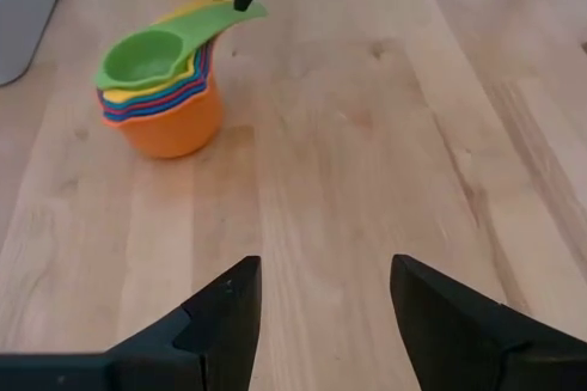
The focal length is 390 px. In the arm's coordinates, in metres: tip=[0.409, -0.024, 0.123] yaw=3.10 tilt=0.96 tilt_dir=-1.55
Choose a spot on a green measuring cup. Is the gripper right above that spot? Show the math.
Green measuring cup: at (144, 60)
Spot straight below the gripper: (333, 376)
Gap right in the picture ≈ -0.125 m
Gap up in the picture ≈ 0.204 m
Picture right, in the arm's axes = (cos(yaw), sin(yaw)) = (cos(3.10), sin(3.10)) = (-0.999, 0.042)
Picture up, in the arm's axes = (-sin(yaw), cos(yaw)) = (-0.042, -0.999)
Move = gap right × picture right + gap up × picture up = -0.125 × (-0.999, 0.042) + 0.204 × (-0.042, -0.999) = (0.116, -0.209) m
New position = tip + move = (0.409, -0.024) + (0.116, -0.209) = (0.525, -0.233) m
Length of the move = √(0.116² + (-0.209)²) = 0.239 m
Lined up (within 0.02 m)? 0.239 ≥ 0.02, so no
